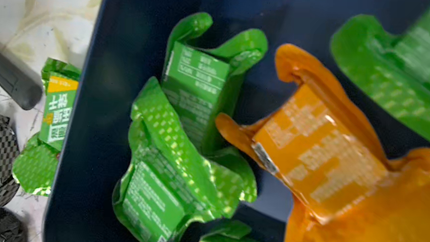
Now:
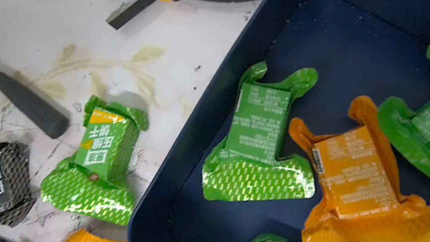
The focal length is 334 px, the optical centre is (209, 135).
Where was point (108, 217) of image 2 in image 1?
hidden
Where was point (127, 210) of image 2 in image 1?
hidden
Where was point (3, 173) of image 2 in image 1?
out of view
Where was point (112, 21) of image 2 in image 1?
out of view
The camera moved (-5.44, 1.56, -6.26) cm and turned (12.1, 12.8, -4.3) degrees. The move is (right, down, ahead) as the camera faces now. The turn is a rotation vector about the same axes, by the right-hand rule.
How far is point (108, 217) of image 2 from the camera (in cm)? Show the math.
In image 1: hidden, so can't triangulate
Depth by eye ~ 23.3 cm
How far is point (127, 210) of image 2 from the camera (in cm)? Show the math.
In image 1: hidden, so can't triangulate
Depth by eye ~ 23.2 cm
